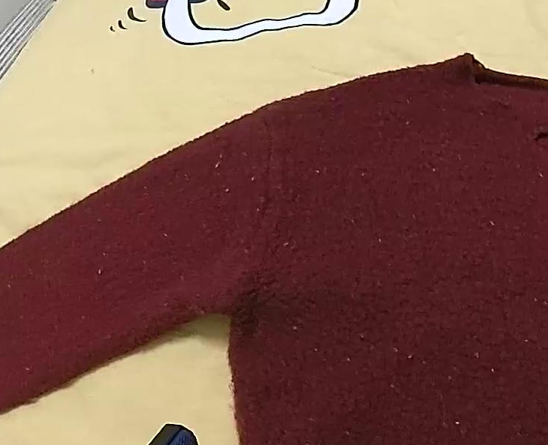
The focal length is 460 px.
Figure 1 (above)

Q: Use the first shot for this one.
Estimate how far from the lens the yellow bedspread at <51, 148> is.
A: Approx. 46.3 centimetres.
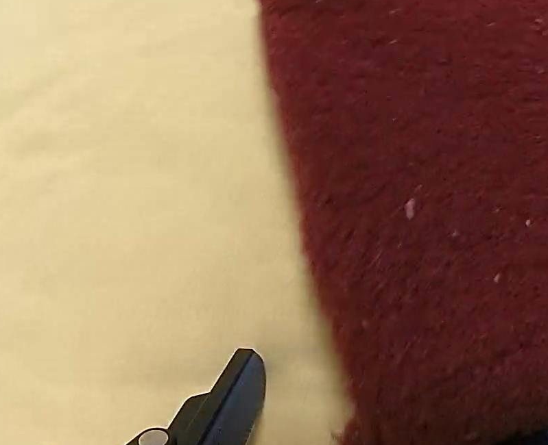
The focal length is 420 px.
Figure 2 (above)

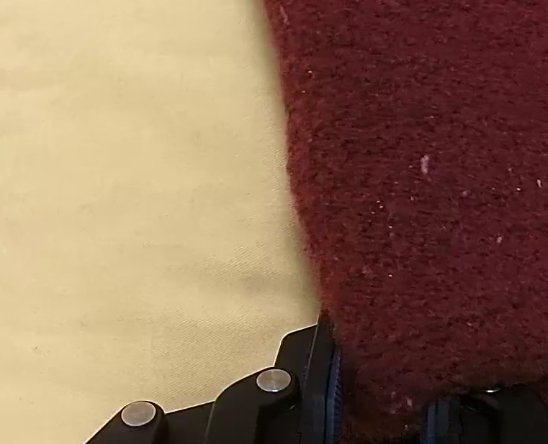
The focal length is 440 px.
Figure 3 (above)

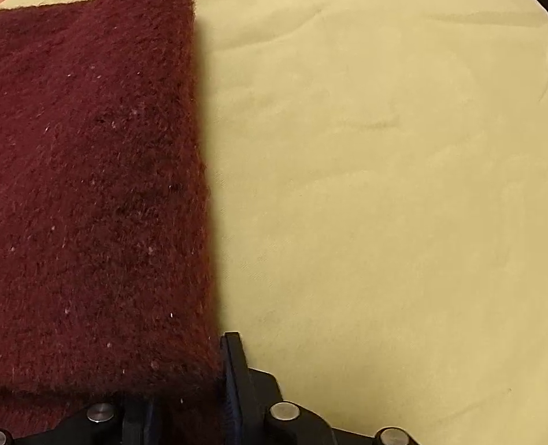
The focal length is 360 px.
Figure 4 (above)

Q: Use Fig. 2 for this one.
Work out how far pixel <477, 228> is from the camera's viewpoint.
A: Approx. 9.0 centimetres.
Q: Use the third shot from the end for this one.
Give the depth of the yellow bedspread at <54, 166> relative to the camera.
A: Approx. 16.8 centimetres.
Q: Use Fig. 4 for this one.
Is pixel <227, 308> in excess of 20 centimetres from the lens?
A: No.
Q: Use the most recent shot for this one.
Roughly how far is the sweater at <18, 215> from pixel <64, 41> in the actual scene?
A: Approx. 8.3 centimetres.
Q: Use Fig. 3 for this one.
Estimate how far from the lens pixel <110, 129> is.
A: Approx. 14.6 centimetres.
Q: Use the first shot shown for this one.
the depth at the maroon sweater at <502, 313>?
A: Approx. 24.2 centimetres.
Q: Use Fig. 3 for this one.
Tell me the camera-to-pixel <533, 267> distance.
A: Approx. 9.4 centimetres.
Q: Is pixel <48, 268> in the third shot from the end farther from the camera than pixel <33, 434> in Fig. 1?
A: No.
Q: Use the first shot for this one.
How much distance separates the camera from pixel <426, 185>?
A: Approx. 30.2 centimetres.
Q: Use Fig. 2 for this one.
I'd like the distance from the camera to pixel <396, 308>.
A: Approx. 9.0 centimetres.
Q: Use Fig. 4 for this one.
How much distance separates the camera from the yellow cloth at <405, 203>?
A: Approx. 14.2 centimetres.
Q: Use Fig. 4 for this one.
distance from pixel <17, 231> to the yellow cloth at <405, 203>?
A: Approx. 14.7 centimetres.
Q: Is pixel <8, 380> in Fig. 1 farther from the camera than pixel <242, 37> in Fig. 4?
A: Yes.
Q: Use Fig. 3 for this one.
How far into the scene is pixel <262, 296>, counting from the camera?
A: Approx. 12.4 centimetres.
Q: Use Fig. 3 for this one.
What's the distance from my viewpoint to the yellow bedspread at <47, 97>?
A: Approx. 15.6 centimetres.
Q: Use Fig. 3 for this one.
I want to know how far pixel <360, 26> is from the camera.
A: Approx. 11.2 centimetres.
